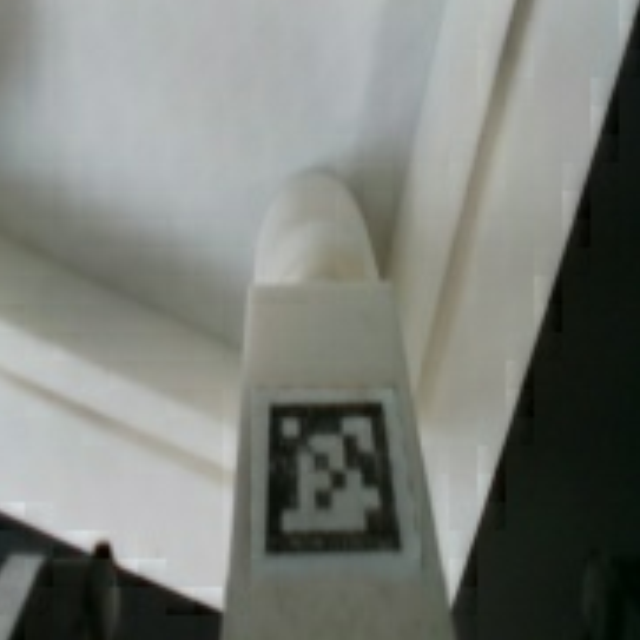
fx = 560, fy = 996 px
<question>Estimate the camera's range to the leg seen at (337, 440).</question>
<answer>3.8 in.</answer>
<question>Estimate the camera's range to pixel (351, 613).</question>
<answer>3.1 in.</answer>
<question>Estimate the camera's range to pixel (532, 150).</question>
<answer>4.9 in.</answer>
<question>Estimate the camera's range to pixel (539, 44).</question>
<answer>4.7 in.</answer>
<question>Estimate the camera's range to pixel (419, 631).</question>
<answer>3.0 in.</answer>
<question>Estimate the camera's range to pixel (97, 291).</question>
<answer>5.9 in.</answer>
